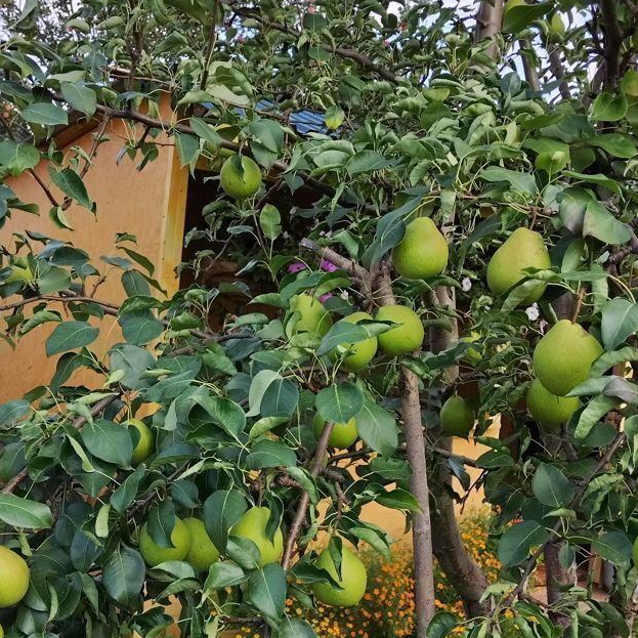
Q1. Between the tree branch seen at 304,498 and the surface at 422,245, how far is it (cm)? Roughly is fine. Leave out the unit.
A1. 30

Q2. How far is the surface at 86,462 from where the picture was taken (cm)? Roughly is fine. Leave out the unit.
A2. 96

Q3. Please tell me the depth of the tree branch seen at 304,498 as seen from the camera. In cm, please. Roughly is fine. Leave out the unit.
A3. 104

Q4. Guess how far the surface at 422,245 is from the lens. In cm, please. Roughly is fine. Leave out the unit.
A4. 104

